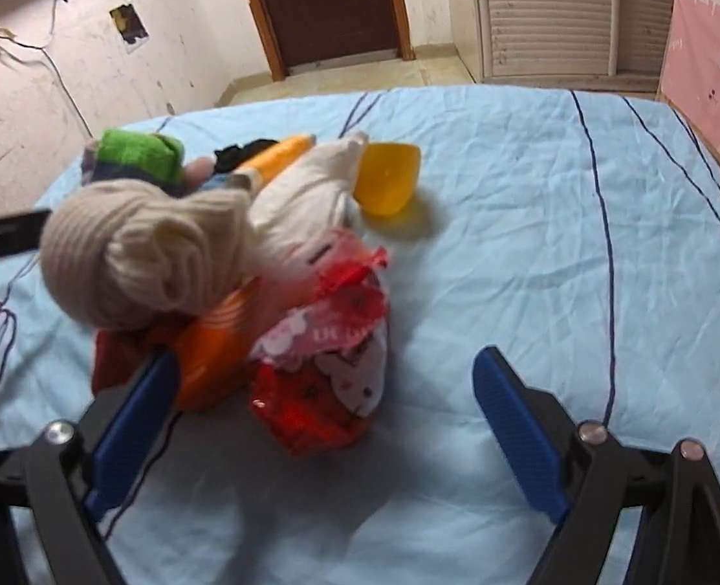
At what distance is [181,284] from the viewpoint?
0.332 ft

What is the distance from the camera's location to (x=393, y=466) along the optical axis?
12.4 cm

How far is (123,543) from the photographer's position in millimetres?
111

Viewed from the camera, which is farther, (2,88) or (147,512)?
(2,88)

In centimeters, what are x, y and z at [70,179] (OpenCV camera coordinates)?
(-28.9, -10.6, 31.0)

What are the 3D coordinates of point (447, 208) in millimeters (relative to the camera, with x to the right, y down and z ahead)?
(45, -42, 197)

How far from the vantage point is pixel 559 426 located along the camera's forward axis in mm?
79

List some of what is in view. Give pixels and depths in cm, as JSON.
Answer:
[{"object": "orange packet", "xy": [216, 352], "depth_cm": 13.1}, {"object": "yellow plastic cup", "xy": [387, 180], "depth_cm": 18.7}, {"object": "red printed wrapper", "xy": [319, 404], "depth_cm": 11.2}]

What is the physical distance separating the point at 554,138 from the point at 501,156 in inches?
1.65

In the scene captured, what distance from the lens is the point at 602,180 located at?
0.615ft

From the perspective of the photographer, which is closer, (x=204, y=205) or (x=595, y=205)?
(x=204, y=205)

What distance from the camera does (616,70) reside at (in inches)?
60.35

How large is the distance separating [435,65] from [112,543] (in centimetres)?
242.7

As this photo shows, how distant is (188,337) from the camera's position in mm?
133

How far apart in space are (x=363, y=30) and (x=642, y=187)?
93.49 inches

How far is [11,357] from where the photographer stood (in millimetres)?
178
